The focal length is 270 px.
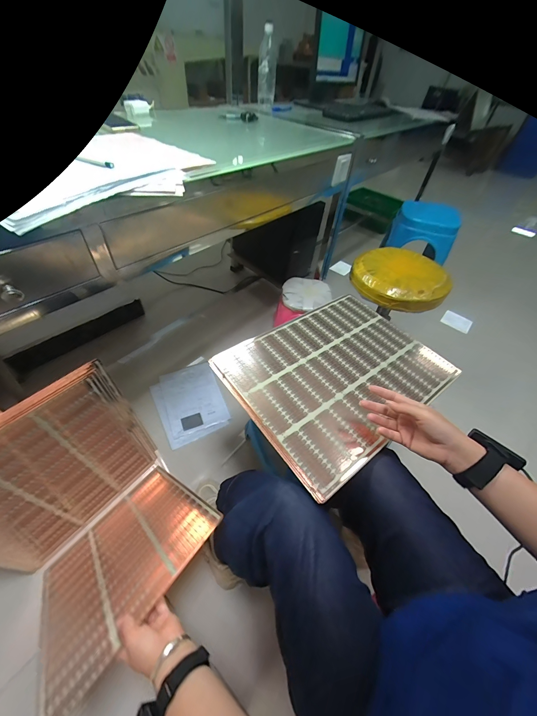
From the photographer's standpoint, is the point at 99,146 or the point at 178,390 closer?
the point at 99,146

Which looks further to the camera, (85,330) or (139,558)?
(85,330)

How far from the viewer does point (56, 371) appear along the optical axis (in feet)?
3.555

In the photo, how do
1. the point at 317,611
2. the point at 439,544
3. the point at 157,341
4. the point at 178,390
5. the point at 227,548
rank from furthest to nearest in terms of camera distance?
the point at 157,341 → the point at 178,390 → the point at 227,548 → the point at 439,544 → the point at 317,611

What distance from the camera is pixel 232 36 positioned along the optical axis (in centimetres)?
92.2

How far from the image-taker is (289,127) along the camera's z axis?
103.7cm

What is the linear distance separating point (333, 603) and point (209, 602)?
18.59 inches

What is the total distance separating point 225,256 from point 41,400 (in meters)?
1.199

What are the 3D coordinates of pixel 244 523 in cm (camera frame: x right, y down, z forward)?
(-4.3, 29.3, 47.9)

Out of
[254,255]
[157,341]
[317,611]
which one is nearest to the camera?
[317,611]

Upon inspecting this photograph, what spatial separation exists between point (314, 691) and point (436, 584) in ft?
0.717

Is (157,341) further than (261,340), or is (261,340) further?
(157,341)

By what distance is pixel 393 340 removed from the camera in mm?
661

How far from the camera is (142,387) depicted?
3.927ft

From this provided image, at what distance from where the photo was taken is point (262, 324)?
1530mm

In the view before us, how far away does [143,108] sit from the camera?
0.809m

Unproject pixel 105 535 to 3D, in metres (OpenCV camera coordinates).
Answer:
(-0.454, 0.497, 0.753)

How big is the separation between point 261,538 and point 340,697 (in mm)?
191

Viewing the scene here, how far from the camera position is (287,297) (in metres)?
1.109

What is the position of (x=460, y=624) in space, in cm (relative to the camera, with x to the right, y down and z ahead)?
(20.1, 27.9, 28.2)

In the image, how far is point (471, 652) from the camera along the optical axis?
232 mm

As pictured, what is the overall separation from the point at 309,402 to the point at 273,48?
1.339m

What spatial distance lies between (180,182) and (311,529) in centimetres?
60.4
